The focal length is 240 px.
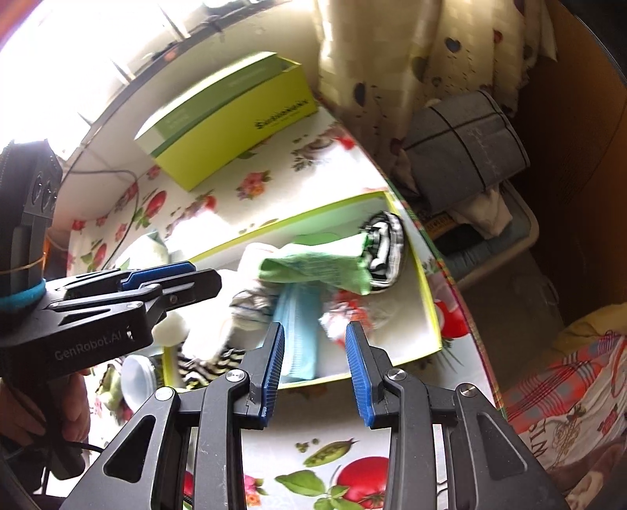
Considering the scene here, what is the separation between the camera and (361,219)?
9.64 inches

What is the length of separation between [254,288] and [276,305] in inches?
0.98

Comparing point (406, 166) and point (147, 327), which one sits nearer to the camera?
point (147, 327)

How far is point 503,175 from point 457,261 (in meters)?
0.241

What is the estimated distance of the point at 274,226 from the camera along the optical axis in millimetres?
243

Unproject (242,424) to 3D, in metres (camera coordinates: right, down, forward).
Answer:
(-0.024, 0.053, 0.066)

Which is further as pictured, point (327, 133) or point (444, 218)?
point (444, 218)

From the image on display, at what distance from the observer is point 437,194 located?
0.449 metres

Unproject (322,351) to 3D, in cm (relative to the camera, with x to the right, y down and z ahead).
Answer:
(0.8, 7.6, 20.8)

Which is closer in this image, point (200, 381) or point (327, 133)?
point (200, 381)

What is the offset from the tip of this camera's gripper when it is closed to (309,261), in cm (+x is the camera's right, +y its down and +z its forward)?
(-0.4, -4.1, 5.9)

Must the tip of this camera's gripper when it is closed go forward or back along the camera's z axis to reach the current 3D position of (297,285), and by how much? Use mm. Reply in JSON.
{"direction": "forward", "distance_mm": 80}

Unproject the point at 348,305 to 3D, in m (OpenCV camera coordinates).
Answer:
(0.028, 0.030, 0.188)

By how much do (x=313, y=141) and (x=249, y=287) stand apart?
0.241 m

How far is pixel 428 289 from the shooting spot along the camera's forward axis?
0.567 ft

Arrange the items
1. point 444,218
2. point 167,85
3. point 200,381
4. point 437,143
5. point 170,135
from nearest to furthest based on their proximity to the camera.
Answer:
point 200,381, point 170,135, point 167,85, point 437,143, point 444,218

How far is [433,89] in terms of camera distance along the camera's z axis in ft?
1.585

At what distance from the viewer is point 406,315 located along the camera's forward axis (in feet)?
0.651

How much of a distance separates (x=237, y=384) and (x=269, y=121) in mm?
386

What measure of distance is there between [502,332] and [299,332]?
2.667ft

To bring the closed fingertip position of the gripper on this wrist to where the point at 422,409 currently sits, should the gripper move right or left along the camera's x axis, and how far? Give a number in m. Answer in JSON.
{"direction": "right", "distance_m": 0.032}

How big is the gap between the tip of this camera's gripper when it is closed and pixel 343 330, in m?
0.058

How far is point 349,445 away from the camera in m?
0.174

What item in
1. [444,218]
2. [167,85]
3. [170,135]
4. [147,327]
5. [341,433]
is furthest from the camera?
[444,218]

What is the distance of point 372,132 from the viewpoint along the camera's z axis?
394 mm

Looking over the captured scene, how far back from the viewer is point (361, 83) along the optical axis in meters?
0.300

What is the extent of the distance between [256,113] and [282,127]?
0.057 meters
